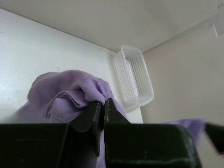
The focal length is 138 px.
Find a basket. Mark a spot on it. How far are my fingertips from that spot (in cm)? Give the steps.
Where the fingertips would meet: pixel (104, 100), depth ≈ 14.9 cm
Basket: pixel (128, 82), depth ≈ 73.0 cm
Forward = object depth - fingertip depth = 73.0 - 14.9 = 58.1 cm
Right of the fingertips ≈ 10.9 cm
Down from the fingertips ≈ -3.2 cm
Distance = √(forward² + right² + down²) = √(58.1² + 10.9² + (-3.2)²) = 59.2 cm
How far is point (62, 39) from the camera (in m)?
0.57
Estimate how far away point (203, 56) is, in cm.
74.6
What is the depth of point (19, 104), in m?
0.40
